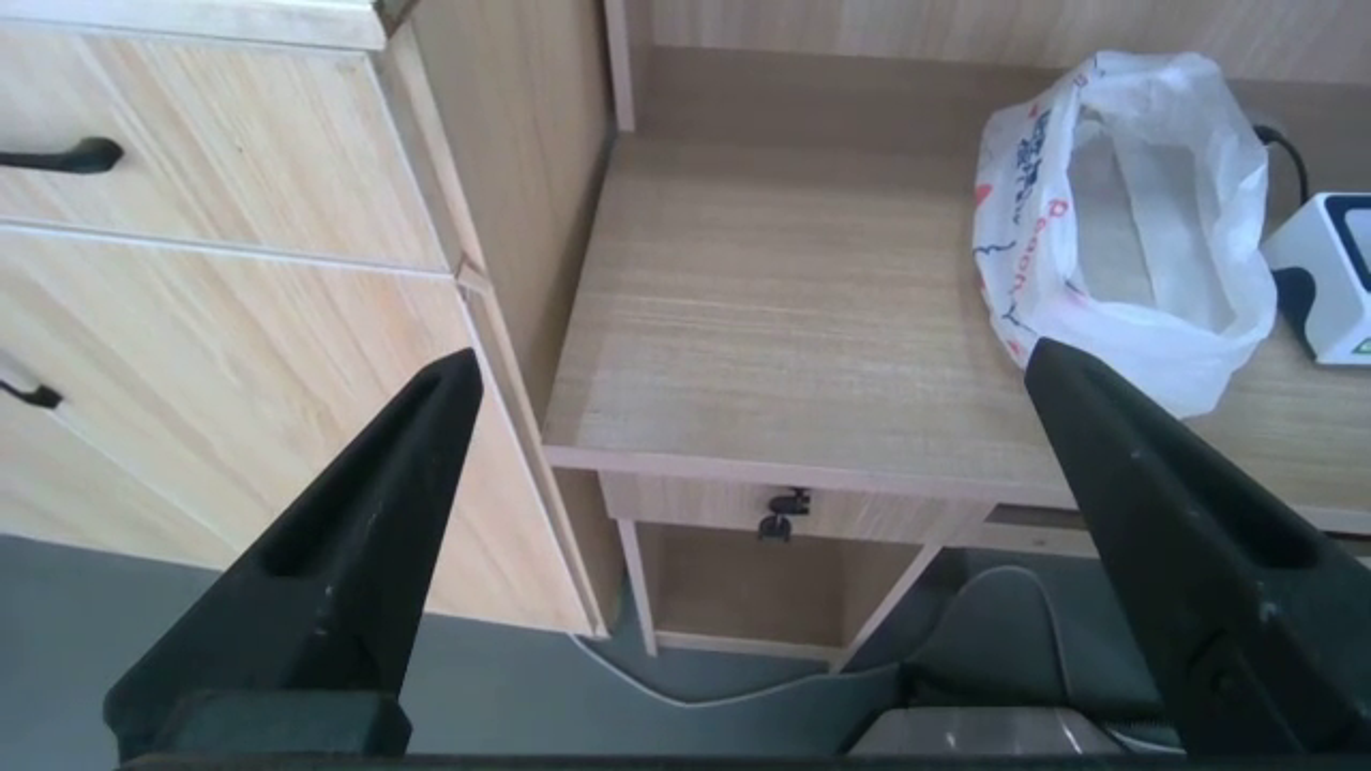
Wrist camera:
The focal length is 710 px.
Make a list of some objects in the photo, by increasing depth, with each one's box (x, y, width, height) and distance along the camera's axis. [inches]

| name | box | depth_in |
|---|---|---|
| wooden drawer cabinet | [0, 28, 448, 242] | 13.5 |
| white electronic device | [1262, 193, 109, 173] | 19.9 |
| white plastic bag | [973, 51, 304, 367] | 23.0 |

